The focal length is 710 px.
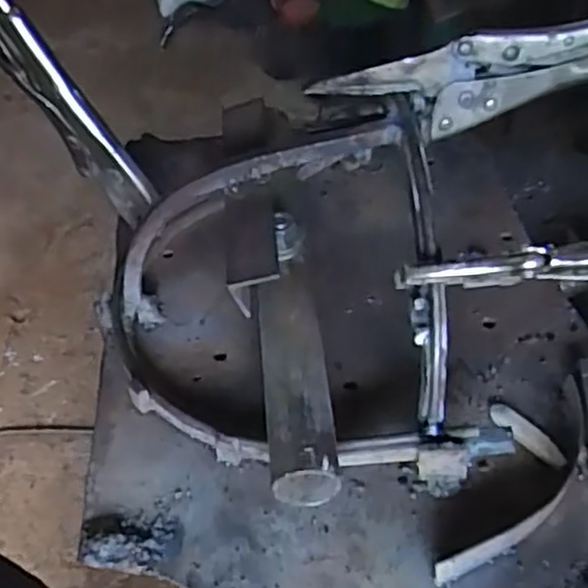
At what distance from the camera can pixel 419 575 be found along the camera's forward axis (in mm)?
324

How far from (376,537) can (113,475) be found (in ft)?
0.454

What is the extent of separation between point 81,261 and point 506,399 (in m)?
1.477

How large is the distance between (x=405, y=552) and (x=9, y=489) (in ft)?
3.806

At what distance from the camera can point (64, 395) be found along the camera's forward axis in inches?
56.49

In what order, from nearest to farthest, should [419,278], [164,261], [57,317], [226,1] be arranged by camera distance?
[419,278] → [164,261] → [57,317] → [226,1]

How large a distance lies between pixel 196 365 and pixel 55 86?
0.179 m

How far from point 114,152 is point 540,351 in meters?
0.279

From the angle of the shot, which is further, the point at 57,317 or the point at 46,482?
the point at 57,317

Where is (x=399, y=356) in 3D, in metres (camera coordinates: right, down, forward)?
(0.061, 0.036, 0.404)

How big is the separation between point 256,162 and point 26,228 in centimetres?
158.7

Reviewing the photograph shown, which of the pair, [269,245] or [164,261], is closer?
[269,245]

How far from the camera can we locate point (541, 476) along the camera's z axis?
35.0 centimetres

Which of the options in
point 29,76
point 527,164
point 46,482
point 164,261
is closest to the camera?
point 29,76

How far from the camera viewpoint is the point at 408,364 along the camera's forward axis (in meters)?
0.398

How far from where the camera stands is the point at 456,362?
41.1 cm

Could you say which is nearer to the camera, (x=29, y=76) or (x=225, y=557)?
(x=225, y=557)

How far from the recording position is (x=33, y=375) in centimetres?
149.4

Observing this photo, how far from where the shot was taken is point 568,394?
37.9cm

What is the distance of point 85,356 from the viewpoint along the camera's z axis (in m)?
1.500

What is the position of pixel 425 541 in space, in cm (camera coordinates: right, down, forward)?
(6.3, 11.9, 33.6)

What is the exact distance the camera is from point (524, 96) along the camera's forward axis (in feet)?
1.263

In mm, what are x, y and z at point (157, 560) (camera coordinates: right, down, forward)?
(-65, 127, 334)
